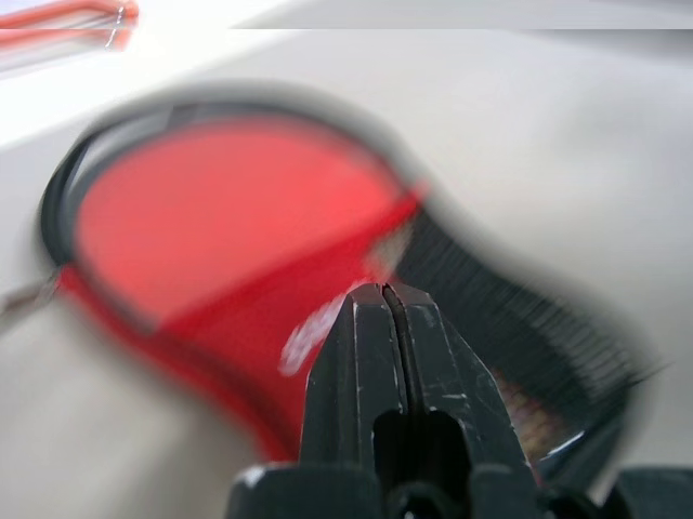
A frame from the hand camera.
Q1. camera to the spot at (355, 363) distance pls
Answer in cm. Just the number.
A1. 6.5

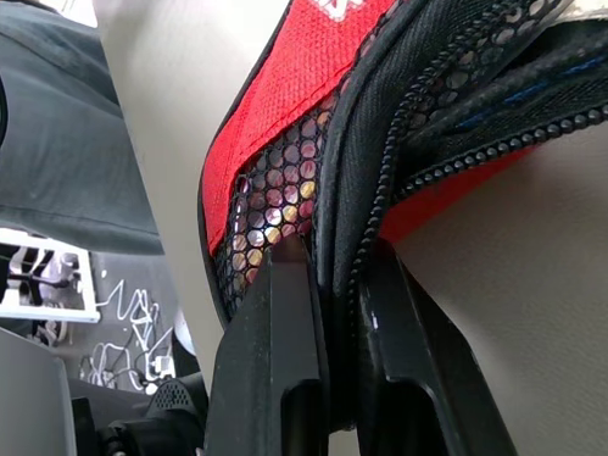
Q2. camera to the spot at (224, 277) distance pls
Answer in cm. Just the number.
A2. 11.0

